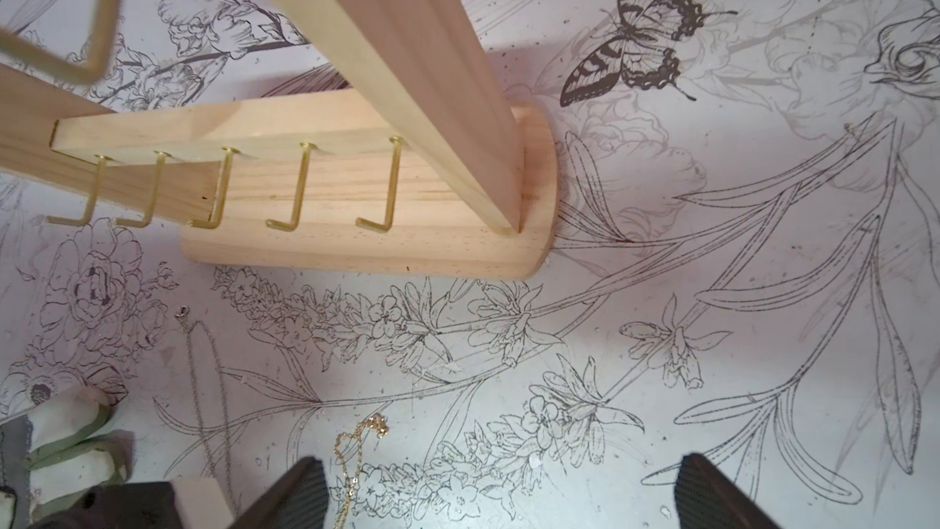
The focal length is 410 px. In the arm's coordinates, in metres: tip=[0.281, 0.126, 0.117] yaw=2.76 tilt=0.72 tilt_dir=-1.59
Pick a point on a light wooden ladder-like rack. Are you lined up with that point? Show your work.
Light wooden ladder-like rack: pixel (282, 174)
Where the gripper would land if it went straight down: (568, 407)
Offset right in the picture ≈ -0.172 m
Offset up in the picture ≈ 0.124 m
Picture right, in the arm's axes = (cos(yaw), sin(yaw)) = (cos(2.76), sin(2.76)) = (-0.928, 0.372)
Picture up, in the arm's axes = (-sin(yaw), cos(yaw)) = (-0.372, -0.928)
Move = offset right × picture right + offset up × picture up = -0.172 × (-0.928, 0.372) + 0.124 × (-0.372, -0.928) = (0.113, -0.179) m
Target = tip + move = (0.281, 0.126) + (0.113, -0.179) = (0.394, -0.053) m
Length of the move = √(0.113² + (-0.179)²) = 0.212 m
Lined up (within 0.02 m)? 0.212 ≥ 0.02, so no
